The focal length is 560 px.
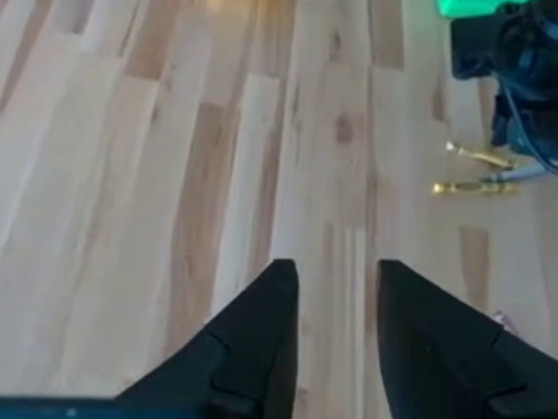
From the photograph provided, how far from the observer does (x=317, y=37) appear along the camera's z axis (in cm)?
64.1

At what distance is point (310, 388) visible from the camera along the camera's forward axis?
45.7 cm

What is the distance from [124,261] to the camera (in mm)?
484

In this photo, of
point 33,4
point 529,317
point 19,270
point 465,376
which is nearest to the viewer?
point 465,376

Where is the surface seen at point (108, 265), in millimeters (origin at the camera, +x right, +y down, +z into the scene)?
(-144, 47, 481)

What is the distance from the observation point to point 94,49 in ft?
1.93

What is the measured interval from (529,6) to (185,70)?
336 mm

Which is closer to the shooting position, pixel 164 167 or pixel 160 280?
pixel 160 280

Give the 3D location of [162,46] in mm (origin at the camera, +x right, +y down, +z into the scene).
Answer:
(-125, -176, 602)

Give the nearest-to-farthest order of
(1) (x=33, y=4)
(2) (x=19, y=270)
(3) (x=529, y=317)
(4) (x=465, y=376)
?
1. (4) (x=465, y=376)
2. (2) (x=19, y=270)
3. (3) (x=529, y=317)
4. (1) (x=33, y=4)

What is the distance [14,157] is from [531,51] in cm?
45.5

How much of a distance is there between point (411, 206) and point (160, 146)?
0.25 meters

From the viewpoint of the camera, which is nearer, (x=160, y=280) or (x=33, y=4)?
(x=160, y=280)

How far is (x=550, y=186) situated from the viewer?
1.929ft

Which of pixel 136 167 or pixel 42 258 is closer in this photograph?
pixel 42 258

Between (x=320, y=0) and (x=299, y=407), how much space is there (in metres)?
0.47

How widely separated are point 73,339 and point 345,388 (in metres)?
0.22

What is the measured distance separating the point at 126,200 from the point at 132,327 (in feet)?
0.38

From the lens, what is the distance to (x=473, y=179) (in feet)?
1.90

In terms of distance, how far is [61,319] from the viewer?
45.4cm

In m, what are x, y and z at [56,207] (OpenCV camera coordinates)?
(-0.195, -0.002, 0.498)

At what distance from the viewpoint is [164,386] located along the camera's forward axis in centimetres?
6.1

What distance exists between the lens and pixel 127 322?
460mm
